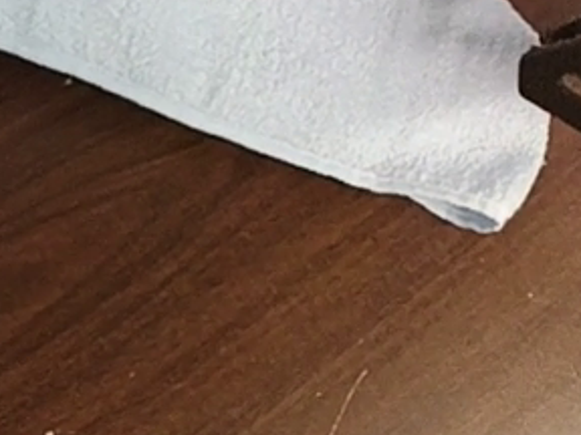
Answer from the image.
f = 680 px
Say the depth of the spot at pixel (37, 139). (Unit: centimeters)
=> 24.9
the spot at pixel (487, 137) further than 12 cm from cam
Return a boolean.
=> True
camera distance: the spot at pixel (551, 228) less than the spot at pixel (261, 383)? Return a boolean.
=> False
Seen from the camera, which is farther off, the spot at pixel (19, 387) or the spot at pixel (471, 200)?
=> spot at pixel (471, 200)
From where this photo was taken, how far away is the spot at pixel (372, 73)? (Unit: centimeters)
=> 26.8
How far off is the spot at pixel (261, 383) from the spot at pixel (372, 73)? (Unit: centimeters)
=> 12.9
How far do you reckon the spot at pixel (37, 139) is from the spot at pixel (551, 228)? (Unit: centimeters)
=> 23.2
